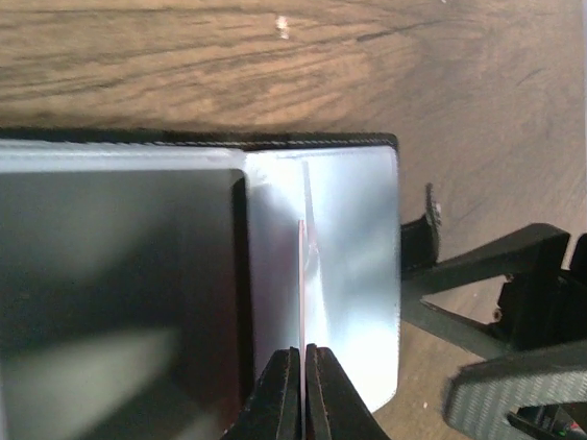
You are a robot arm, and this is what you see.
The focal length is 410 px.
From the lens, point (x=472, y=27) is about 0.230 meters away.
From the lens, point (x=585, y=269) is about 0.171 meters away.
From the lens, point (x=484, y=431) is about 0.106 meters away.
